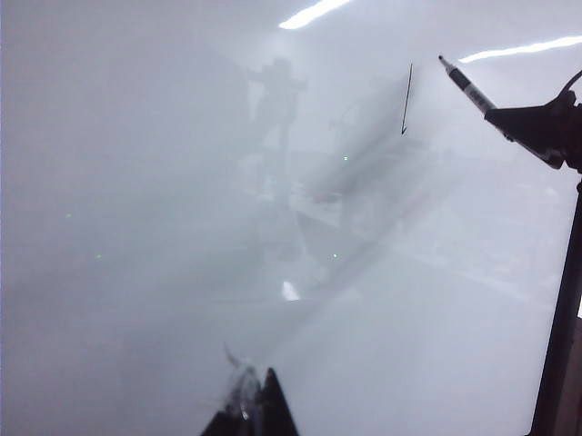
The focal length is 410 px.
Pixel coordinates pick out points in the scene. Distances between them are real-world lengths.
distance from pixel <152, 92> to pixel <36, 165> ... 0.109 m
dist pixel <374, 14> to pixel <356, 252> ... 0.264 m
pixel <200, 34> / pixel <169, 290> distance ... 0.241 m
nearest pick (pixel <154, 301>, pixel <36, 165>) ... pixel <36, 165>
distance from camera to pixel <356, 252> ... 0.503 m
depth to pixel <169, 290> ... 0.414 m
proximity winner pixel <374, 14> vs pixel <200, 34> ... pixel <200, 34>
